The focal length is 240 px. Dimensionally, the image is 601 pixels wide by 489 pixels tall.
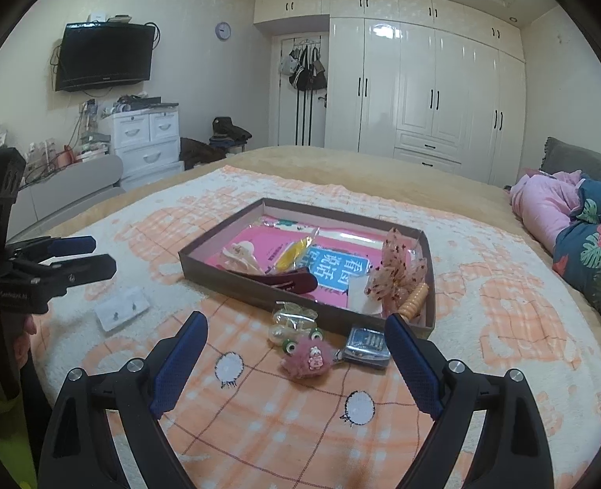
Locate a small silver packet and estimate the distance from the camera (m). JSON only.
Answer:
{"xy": [366, 342], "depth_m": 0.197}

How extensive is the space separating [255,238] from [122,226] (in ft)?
0.973

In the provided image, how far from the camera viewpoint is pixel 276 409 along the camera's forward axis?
0.150 meters

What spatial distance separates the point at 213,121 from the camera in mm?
2186

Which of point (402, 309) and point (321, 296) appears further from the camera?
point (321, 296)

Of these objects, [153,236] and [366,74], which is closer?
[153,236]

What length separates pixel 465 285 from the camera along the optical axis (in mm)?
294

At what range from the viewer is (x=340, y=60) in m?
2.075

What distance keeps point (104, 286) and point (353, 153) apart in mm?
1611

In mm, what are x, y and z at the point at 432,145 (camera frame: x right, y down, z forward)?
(1426, -1076, 2158)

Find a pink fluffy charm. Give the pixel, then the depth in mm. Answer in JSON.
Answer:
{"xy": [308, 360], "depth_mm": 172}

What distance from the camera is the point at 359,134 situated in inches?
95.04

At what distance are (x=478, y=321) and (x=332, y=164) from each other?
0.954 m

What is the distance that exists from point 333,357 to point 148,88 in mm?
2136

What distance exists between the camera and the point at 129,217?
43.5 centimetres

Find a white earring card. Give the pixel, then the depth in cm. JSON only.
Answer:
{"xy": [122, 307], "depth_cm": 20.6}

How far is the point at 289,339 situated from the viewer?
7.85 inches

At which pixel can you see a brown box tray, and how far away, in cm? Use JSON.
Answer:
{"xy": [224, 281], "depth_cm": 25.6}

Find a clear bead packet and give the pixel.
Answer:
(292, 319)

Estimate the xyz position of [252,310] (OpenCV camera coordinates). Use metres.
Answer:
(-0.052, 0.071, 0.250)

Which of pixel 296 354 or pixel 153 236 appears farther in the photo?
pixel 153 236

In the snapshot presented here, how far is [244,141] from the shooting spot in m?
2.314
